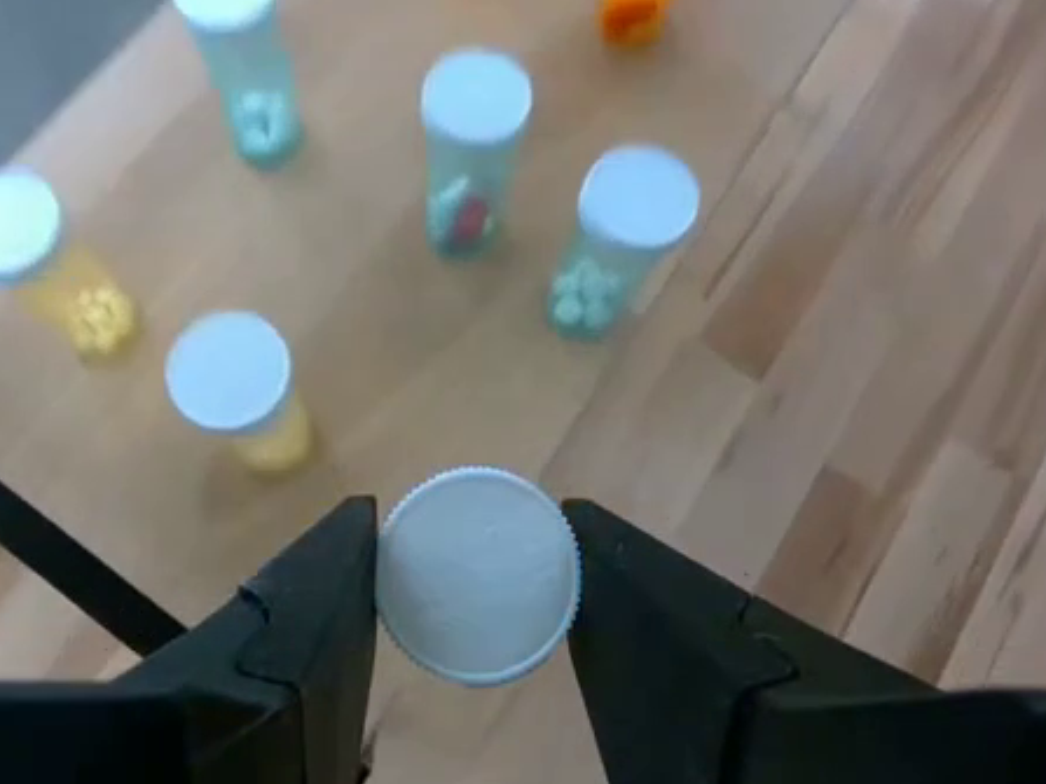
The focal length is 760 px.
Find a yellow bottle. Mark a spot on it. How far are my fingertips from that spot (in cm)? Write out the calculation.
Where the fingertips would meet: pixel (482, 536), depth ≈ 11.0 cm
Yellow bottle: pixel (476, 572), depth ≈ 9.2 cm
Ahead = object depth − fingertip depth = 9.2 − 11.0 = -1.8 cm
Right of the fingertips ≈ -0.2 cm
Down from the fingertips ≈ 0.1 cm
Total distance = √(ahead² + right² + down²) = √((-1.8)² + (-0.2)² + 0.1²) = 1.8 cm
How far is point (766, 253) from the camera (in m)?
0.401
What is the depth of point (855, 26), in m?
0.444
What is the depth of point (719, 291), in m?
0.395
